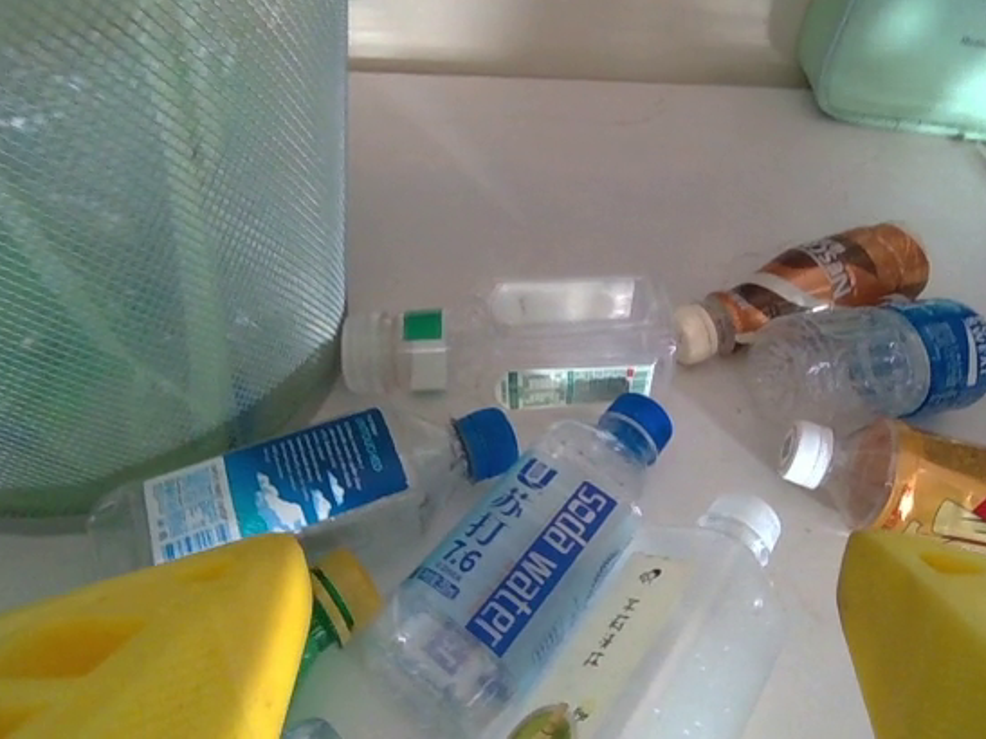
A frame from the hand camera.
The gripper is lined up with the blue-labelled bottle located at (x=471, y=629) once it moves 0.032 meters left and 0.128 meters down.
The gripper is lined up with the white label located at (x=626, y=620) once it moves 0.020 meters right and 0.134 meters down.
